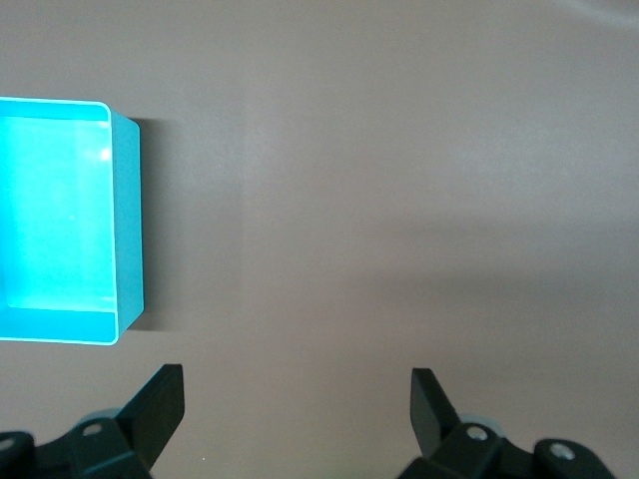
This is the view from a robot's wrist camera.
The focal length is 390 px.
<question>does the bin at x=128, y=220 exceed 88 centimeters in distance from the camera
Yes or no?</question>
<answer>No.</answer>
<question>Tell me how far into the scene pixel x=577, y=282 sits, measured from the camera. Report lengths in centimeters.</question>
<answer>Approximately 61.8 centimeters.</answer>
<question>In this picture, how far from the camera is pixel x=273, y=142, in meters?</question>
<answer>Approximately 0.584 meters.</answer>
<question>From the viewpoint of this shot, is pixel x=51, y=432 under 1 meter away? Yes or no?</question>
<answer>Yes.</answer>
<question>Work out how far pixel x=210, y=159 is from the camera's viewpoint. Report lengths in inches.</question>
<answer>Approximately 23.1 inches.</answer>
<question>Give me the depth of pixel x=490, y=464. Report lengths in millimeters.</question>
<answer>Approximately 94 millimeters.</answer>
